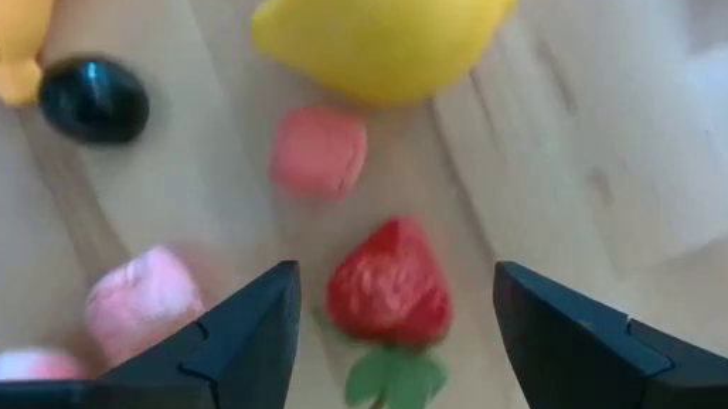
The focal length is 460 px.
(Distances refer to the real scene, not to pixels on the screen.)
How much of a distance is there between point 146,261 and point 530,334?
0.294 feet

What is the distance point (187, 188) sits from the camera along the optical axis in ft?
0.431

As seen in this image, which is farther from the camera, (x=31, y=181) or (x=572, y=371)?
(x=31, y=181)

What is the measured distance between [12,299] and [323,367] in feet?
0.293

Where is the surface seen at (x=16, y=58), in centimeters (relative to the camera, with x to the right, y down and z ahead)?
(-8.9, -3.7, 11.7)

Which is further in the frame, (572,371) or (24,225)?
(24,225)

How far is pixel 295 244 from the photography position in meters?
0.133

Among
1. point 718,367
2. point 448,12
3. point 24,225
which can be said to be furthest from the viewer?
point 24,225

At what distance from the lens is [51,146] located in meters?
0.130

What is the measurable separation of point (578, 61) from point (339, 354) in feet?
0.368

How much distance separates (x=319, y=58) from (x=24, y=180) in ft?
0.300

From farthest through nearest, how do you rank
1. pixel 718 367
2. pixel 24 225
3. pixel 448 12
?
pixel 24 225, pixel 448 12, pixel 718 367

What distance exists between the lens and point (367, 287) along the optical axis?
0.106 metres

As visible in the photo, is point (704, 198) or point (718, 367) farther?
point (704, 198)

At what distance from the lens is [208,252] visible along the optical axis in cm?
13.1

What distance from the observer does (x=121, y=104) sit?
115 mm

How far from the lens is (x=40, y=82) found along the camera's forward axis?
0.372 ft

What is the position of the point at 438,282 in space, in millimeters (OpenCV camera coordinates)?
(19, 19, 115)

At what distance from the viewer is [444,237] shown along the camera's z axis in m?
0.135

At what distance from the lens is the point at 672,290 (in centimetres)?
13.8

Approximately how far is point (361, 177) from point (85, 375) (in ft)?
0.306

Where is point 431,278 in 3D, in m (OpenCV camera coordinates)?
(0.017, 0.018, 0.114)

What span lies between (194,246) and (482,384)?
9.2 cm
